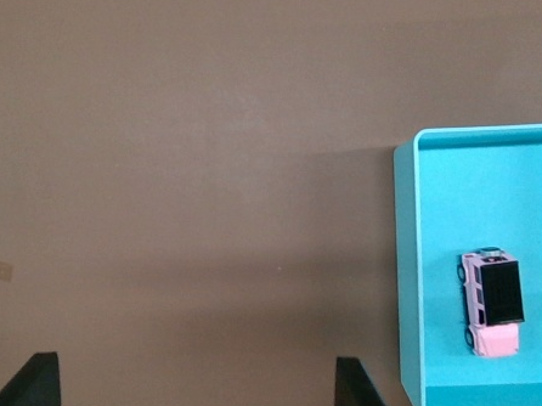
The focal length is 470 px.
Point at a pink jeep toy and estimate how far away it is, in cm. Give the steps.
Position in the image: (487, 271)
Edge pixels: (485, 248), (499, 356)
Size in pixels = √((499 - 485)² + (356 - 248)²) = 109 px
Physical size ≈ 12.4 cm
Depth = focal length × physical size / size in pixels = 470 × 12.4 / 109 = 53.5 cm
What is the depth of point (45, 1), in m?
0.579
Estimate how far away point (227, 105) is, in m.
0.574
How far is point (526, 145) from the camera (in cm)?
55.8
